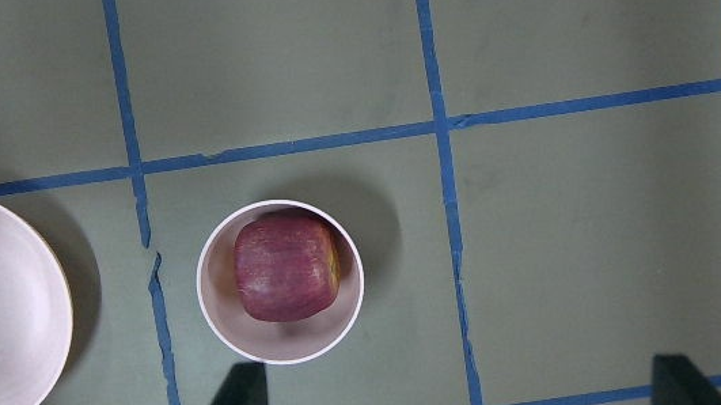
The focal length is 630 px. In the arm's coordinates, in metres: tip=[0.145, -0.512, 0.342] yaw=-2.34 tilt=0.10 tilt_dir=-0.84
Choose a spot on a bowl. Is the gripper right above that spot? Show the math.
Bowl: pixel (295, 341)
Spot straight below the gripper: (425, 216)
Gap right in the image ≈ -0.103 m
Gap up in the image ≈ -0.092 m
Image right, in the arm's axes = (cos(yaw), sin(yaw)) = (cos(-2.34), sin(-2.34)) = (-0.696, -0.718)
Image up, in the arm's axes = (-sin(yaw), cos(yaw)) = (0.718, -0.696)
Move = gap right · image right + gap up · image up = -0.103 · (-0.696, -0.718) + (-0.092) · (0.718, -0.696) = (0.006, 0.138) m
Target = tip + move = (0.145, -0.512) + (0.006, 0.138) = (0.151, -0.374) m
Length of the move = √(0.006² + 0.138²) = 0.138 m
Lined up (within 0.02 m)? 0.138 ≥ 0.02, so no
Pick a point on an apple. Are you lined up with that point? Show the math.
Apple: pixel (287, 265)
Spot straight below the gripper: (425, 216)
Gap right in the image ≈ -0.102 m
Gap up in the image ≈ -0.028 m
Image right, in the arm's axes = (cos(yaw), sin(yaw)) = (cos(-2.34), sin(-2.34)) = (-0.696, -0.718)
Image up, in the arm's axes = (-sin(yaw), cos(yaw)) = (0.718, -0.696)
Move = gap right · image right + gap up · image up = -0.102 · (-0.696, -0.718) + (-0.028) · (0.718, -0.696) = (0.051, 0.093) m
Target = tip + move = (0.145, -0.512) + (0.051, 0.093) = (0.196, -0.419) m
Length of the move = √(0.051² + 0.093²) = 0.106 m
Lined up (within 0.02 m)? 0.106 ≥ 0.02, so no
